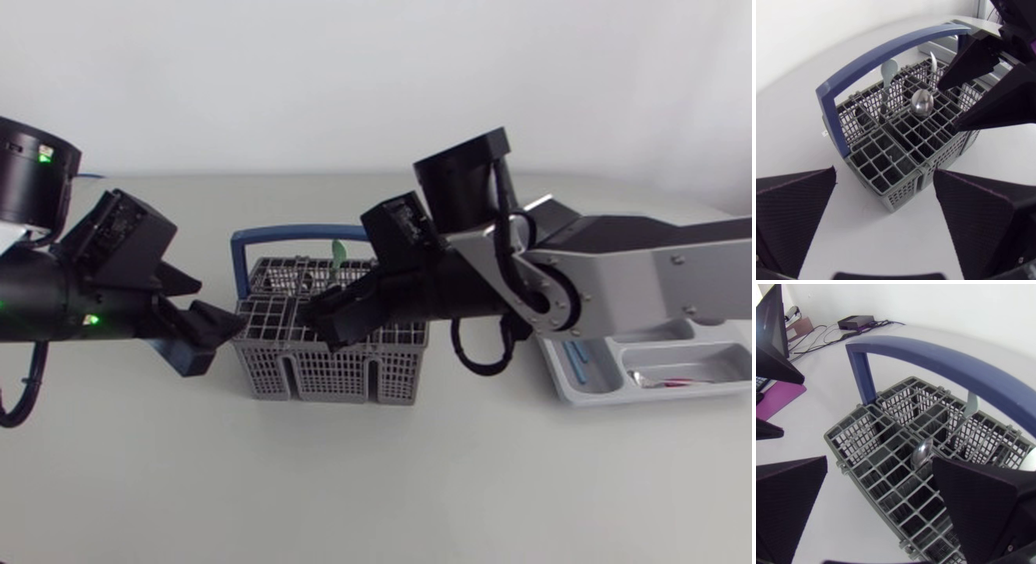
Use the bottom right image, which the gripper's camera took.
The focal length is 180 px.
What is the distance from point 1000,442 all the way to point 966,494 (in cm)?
10.9

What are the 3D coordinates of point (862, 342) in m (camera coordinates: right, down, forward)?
(-0.026, -0.064, 0.128)

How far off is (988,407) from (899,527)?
0.31 meters

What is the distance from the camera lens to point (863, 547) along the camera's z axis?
0.674 feet

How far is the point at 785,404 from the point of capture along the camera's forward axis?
1.595 ft

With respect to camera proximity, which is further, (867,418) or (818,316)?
(818,316)

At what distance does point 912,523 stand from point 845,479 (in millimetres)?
190

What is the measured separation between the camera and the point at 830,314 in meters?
1.26

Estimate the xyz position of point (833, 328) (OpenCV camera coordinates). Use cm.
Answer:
(-43.0, -67.2, 105.3)

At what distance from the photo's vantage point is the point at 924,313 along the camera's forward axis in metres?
0.66

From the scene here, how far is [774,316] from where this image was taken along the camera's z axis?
559mm

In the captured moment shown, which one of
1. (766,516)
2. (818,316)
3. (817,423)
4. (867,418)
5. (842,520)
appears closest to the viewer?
(766,516)

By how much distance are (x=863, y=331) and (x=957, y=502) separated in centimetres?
90.1

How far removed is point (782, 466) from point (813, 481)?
2.5 centimetres

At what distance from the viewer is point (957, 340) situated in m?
0.57

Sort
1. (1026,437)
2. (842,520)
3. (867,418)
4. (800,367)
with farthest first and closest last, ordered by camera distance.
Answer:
(800,367), (1026,437), (842,520), (867,418)

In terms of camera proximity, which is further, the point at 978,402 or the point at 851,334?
the point at 851,334

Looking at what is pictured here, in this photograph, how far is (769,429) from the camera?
0.11 m

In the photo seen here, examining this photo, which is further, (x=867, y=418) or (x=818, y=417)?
(x=818, y=417)

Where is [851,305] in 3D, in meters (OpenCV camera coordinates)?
(-0.289, -0.801, 0.974)

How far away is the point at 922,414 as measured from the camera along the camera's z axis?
19.2 cm

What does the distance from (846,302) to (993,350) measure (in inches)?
40.08

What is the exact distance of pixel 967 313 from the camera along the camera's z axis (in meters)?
0.52
